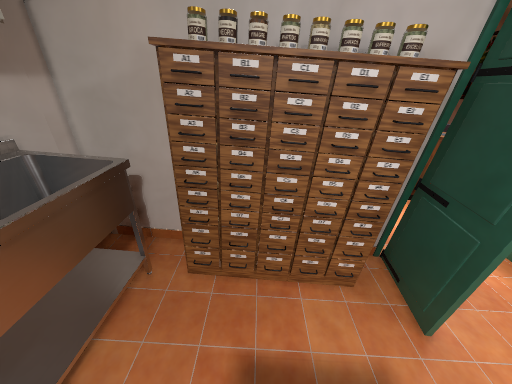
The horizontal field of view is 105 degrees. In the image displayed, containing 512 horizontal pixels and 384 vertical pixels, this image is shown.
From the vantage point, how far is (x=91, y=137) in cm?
140.3

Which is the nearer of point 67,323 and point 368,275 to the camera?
point 67,323

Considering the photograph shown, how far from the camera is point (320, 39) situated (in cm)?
88.7

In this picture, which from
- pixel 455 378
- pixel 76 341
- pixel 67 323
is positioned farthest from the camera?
pixel 455 378

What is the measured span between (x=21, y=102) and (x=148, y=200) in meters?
0.887

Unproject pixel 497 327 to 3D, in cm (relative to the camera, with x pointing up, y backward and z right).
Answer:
(-90.4, -131.1, 161.1)

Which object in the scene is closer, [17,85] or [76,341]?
[76,341]

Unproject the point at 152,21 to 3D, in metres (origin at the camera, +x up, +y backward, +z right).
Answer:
(0.933, -1.076, -0.567)

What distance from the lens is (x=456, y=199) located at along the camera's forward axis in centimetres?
111.4

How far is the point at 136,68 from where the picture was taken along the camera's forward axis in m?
1.186

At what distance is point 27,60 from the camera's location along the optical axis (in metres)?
1.100

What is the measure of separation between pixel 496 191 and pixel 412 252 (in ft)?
2.109

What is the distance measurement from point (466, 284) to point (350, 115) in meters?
1.056

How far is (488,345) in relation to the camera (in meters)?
1.210

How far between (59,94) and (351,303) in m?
2.414

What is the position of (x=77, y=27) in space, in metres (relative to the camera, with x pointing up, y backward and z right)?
(0.923, -1.103, -1.002)

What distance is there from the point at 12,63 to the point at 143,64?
63.3 cm

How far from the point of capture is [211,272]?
58.81 inches

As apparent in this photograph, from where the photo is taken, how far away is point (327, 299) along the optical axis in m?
1.401

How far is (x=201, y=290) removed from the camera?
4.574 feet

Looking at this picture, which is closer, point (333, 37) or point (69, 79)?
point (333, 37)

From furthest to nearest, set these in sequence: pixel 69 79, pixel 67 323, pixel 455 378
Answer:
pixel 69 79, pixel 455 378, pixel 67 323

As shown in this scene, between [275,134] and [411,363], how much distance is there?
4.826 ft
